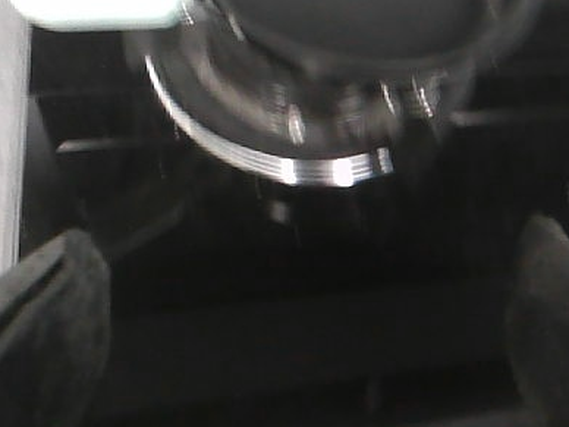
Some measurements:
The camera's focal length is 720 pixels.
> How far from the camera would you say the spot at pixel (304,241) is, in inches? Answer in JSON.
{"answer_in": 13.8}
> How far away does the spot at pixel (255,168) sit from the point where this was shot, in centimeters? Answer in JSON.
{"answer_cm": 35.9}
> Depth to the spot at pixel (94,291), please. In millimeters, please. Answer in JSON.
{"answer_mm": 106}
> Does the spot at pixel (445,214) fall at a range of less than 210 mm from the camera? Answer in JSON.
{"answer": false}
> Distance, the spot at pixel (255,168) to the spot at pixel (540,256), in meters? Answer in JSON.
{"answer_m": 0.260}
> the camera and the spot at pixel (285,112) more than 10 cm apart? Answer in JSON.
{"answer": true}
